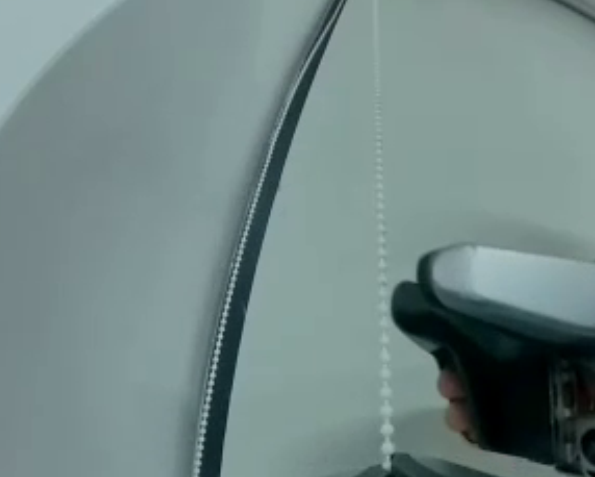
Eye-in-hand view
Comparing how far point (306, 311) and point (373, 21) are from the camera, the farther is point (373, 21).
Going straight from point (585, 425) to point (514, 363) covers 0.049 m.
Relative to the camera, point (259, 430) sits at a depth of 0.218 m.
